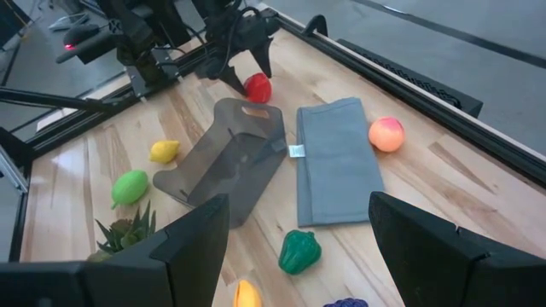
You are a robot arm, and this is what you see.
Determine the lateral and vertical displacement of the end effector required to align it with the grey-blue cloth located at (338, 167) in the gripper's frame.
right 3 inches; down 4 inches
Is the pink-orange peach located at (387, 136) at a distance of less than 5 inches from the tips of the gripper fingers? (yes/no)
no
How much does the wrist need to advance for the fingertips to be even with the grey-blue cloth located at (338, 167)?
about 12 inches
